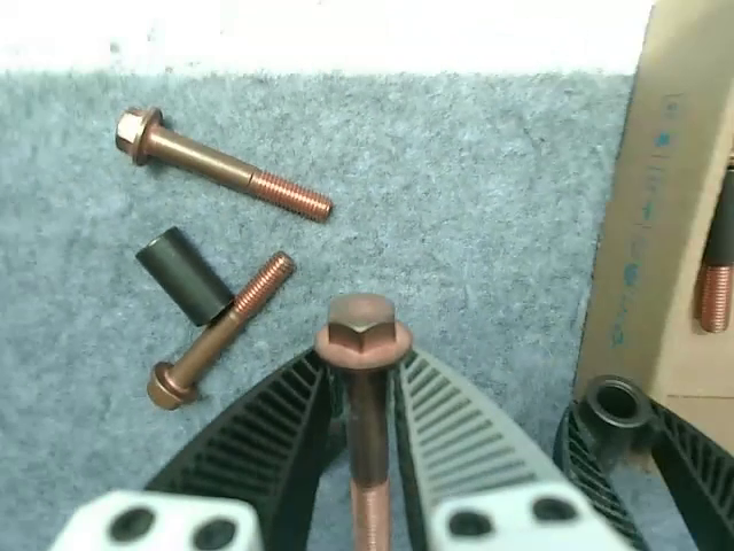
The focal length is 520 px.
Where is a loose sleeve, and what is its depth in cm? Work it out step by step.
Pixel: (185, 277)
Endpoints: (154, 240), (219, 313)
Span in pixels = √((219 − 154)² + (313 − 240)²) = 98 px
Actual span ≈ 3.4 cm
Depth = focal length × actual span ÷ span in pixels = 520 × 3.4 ÷ 98 = 18.0 cm
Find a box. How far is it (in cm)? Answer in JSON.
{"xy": [677, 194], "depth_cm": 15.5}
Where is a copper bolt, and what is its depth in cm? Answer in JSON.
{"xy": [365, 397], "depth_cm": 11.3}
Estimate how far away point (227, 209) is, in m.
0.193
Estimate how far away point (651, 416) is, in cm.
15.1
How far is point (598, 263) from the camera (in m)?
0.199
